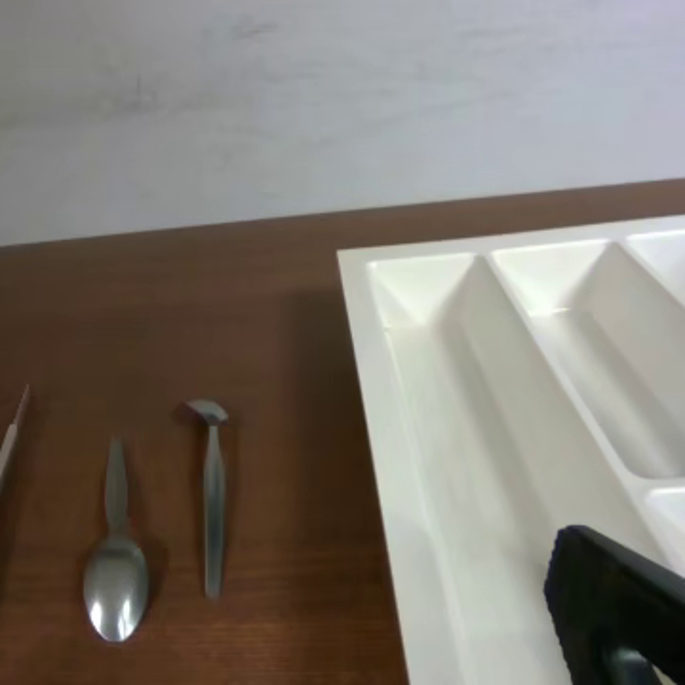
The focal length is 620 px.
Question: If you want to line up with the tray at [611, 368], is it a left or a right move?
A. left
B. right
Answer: B

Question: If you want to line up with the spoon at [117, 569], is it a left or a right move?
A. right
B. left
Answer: B

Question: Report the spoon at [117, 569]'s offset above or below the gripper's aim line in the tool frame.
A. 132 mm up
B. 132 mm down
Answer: B

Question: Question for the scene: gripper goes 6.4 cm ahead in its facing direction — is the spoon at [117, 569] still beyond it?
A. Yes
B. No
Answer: A

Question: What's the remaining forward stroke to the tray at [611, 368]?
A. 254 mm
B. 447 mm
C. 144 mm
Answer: A

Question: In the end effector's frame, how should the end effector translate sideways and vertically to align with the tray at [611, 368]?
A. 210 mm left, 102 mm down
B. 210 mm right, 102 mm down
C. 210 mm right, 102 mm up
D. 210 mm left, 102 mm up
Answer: B

